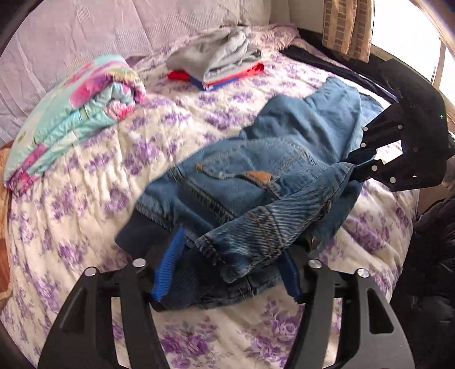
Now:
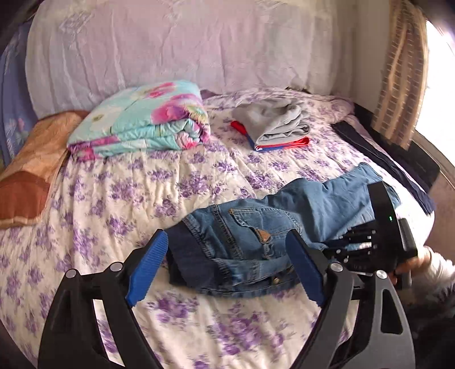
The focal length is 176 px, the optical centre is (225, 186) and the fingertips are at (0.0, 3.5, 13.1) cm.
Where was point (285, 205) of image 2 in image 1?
[272, 132]
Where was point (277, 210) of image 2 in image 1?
[264, 140]
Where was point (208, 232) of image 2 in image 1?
[176, 207]
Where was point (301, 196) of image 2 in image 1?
[286, 115]
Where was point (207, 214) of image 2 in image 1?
[166, 184]
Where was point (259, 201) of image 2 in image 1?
[234, 138]
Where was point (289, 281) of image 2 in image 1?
[329, 233]
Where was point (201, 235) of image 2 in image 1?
[167, 217]
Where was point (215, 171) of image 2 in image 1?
[164, 127]
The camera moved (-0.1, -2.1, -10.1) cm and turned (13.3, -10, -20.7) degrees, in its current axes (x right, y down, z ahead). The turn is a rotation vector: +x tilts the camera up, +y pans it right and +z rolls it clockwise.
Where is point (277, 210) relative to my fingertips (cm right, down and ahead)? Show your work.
Same point in image 1: (264, 140)
Lens distortion: small
Without the rotation = (264, 140) rotated by (-13.3, 10, 20.7) degrees = (303, 202)
Shift in x = 303 − 277 = 26 px
Pixels from centre = 303 − 225 = 78 px
Depth = (focal length × move right − pixels from centre × move ahead) ÷ shift = (176 × (-0.1) − 78 × (-10.1)) ÷ 26 = (-17.6 − (-787.8)) ÷ 26 = 770.2 ÷ 26 = 29.6 cm
Right of the camera ≈ 9.0 cm
Down from the camera ≈ 4.2 cm
From the fingertips = (right, down, depth) − fingertips = (9.0, 4.2, 29.6) − (0.0, 3.5, 13.1) = (9.0, 0.7, 16.5) cm
Would closing now pinch that exact spot? no
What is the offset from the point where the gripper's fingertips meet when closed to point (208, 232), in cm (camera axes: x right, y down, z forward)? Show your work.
Same point in image 1: (176, 207)
Lens distortion: small
Without the rotation = (176, 207) rotated by (-13.3, 10, 20.7) degrees = (194, 234)
Shift in x = 194 − 208 = -14 px
Pixels from centre = 194 − 225 = -31 px
Depth = (focal length × move right − pixels from centre × move ahead) ÷ shift = (176 × (-0.1) − (-31) × (-10.1)) ÷ (-14) = (-17.6 − 313.1) ÷ (-14) = -330.7 ÷ (-14) = 23.6 cm
Right of the camera ≈ -2.4 cm
Down from the camera ≈ 6.3 cm
From the fingertips = (right, down, depth) − fingertips = (-2.4, 6.3, 23.6) − (0.0, 3.5, 13.1) = (-2.4, 2.8, 10.5) cm
Would closing now pinch that exact spot? no
